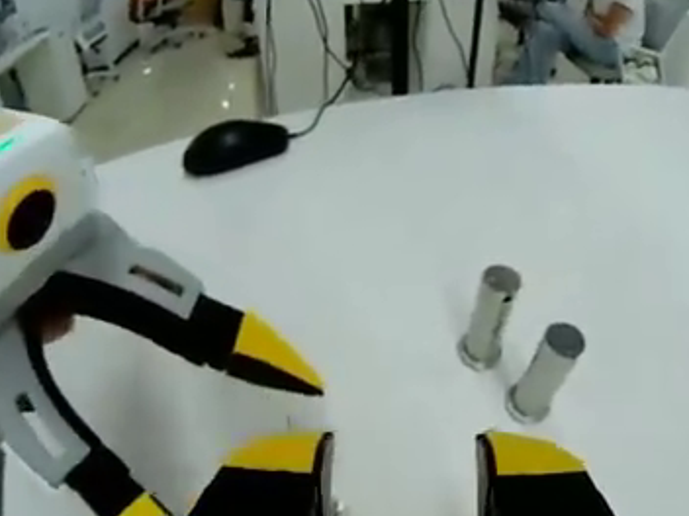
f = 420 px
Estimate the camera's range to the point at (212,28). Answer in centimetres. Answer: 385.4 cm, roughly.
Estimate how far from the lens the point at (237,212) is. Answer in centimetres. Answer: I'd say 34.3 cm.
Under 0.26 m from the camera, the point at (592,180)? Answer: no
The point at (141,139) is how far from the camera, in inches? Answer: Roughly 85.8 in from the viewpoint.
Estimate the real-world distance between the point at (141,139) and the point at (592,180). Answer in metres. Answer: About 2.419 m apart.
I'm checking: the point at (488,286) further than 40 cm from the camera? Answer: no
